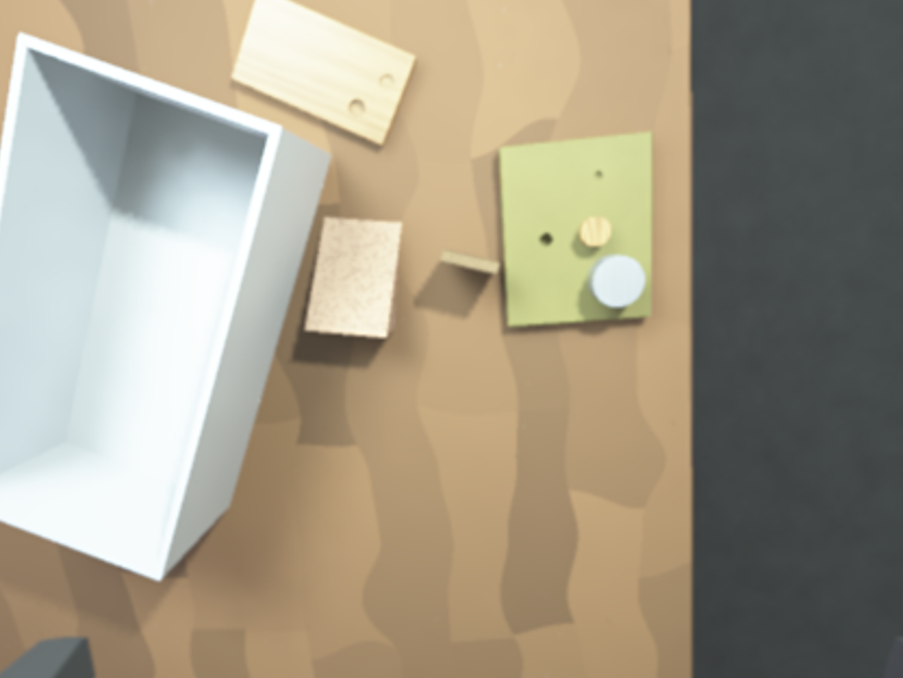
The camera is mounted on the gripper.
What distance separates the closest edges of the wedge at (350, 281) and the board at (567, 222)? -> 3 in.
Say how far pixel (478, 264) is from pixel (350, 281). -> 4 in.
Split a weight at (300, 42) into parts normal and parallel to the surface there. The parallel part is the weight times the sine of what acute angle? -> 0 degrees.
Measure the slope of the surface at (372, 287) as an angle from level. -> 29 degrees.
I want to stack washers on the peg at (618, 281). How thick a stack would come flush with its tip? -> 1 in.
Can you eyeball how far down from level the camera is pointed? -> 80 degrees.
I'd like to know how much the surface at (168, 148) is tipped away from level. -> 0 degrees.
